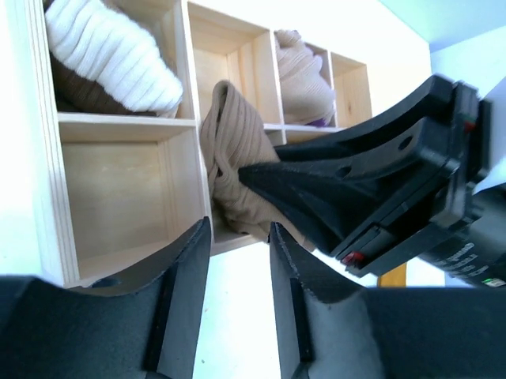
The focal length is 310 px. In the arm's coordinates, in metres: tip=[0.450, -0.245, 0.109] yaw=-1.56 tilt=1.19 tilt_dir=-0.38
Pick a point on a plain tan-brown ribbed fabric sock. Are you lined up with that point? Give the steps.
Plain tan-brown ribbed fabric sock: at (234, 141)
Going straight down, the gripper lands at: (152, 230)
Error right in the image ≈ 0.016 m
Error up in the image ≈ 0.053 m
Image right, in the arm's axes = (cos(yaw), sin(yaw)) = (cos(-1.56), sin(-1.56)) = (0.011, -1.000)
Image up, in the arm's axes = (-sin(yaw), cos(yaw)) = (1.000, 0.011)
Move = error right × image right + error up × image up = 0.016 × (0.011, -1.000) + 0.053 × (1.000, 0.011) = (0.053, -0.015) m
Target = tip + move = (0.450, -0.245) + (0.053, -0.015) = (0.503, -0.260) m
Length of the move = √(0.053² + (-0.015)²) = 0.055 m
Lined up (within 0.02 m)? 0.055 ≥ 0.02, so no
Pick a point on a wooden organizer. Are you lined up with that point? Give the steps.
Wooden organizer: at (129, 185)
Going straight down, the gripper lands at: (152, 230)
Error right in the image ≈ -0.020 m
Error up in the image ≈ 0.029 m
Image right, in the arm's axes = (cos(yaw), sin(yaw)) = (cos(-1.56), sin(-1.56)) = (0.011, -1.000)
Image up, in the arm's axes = (-sin(yaw), cos(yaw)) = (1.000, 0.011)
Move = error right × image right + error up × image up = -0.020 × (0.011, -1.000) + 0.029 × (1.000, 0.011) = (0.029, 0.020) m
Target = tip + move = (0.450, -0.245) + (0.029, 0.020) = (0.479, -0.225) m
Length of the move = √(0.029² + 0.020²) = 0.035 m
Lined up (within 0.02 m)? 0.035 ≥ 0.02, so no
